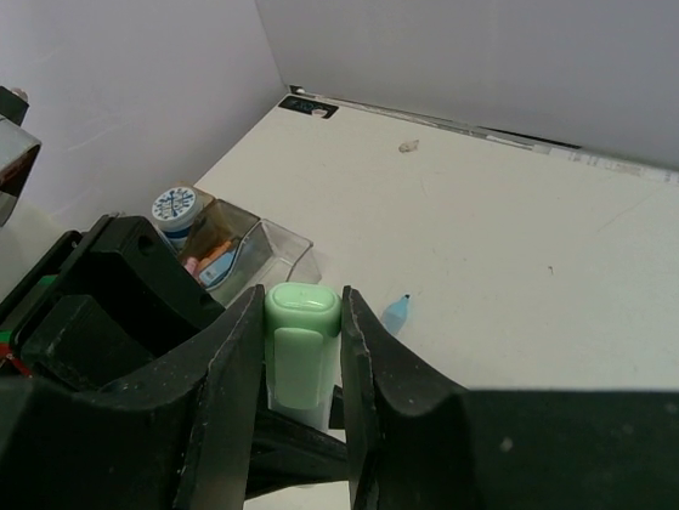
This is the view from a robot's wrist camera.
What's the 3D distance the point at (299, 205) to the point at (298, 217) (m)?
They're about 0.023 metres apart.
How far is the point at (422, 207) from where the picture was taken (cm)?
It's roughly 60.3 centimetres from the lens.
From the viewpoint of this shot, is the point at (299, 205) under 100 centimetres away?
Yes
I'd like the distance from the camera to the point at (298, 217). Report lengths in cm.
The camera is 63.4 centimetres from the point at (298, 217).
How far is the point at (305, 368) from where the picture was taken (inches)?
5.7 inches from the camera.
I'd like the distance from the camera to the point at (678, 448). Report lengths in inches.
Depth: 1.3 inches.
